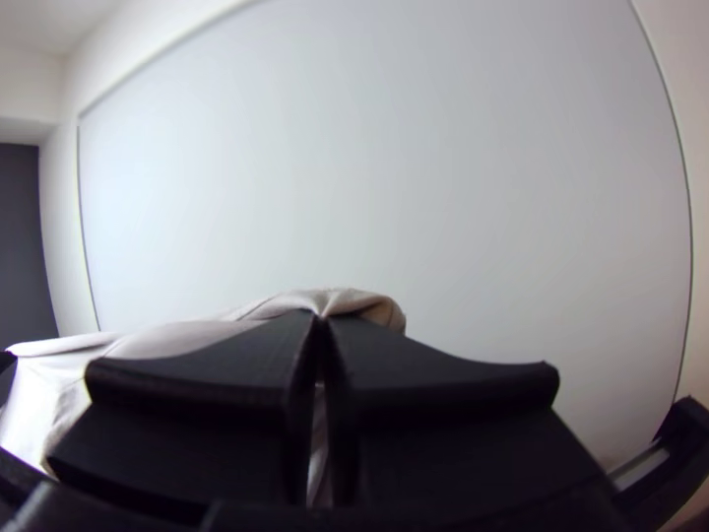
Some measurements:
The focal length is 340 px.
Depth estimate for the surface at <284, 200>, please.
It's roughly 695 millimetres from the lens.
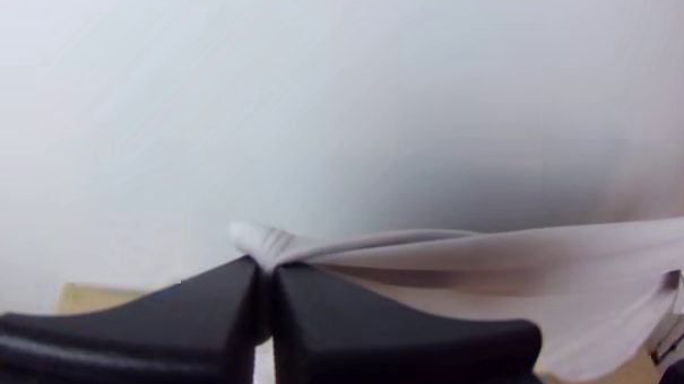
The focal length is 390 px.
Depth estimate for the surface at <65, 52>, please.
It's roughly 341 millimetres from the lens.
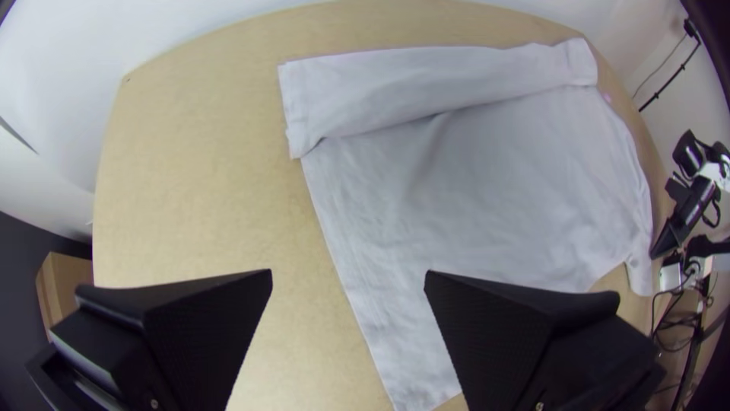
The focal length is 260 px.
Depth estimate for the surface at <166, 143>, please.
It's roughly 263 millimetres from the lens.
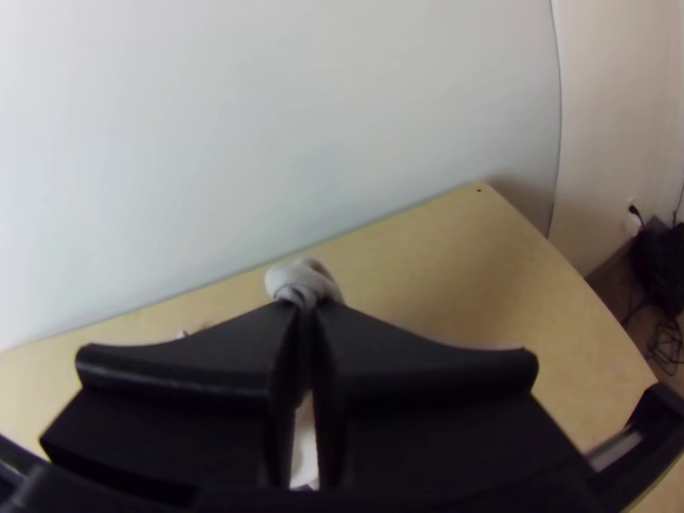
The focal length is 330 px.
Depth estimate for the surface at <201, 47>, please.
It's roughly 298 millimetres from the lens.
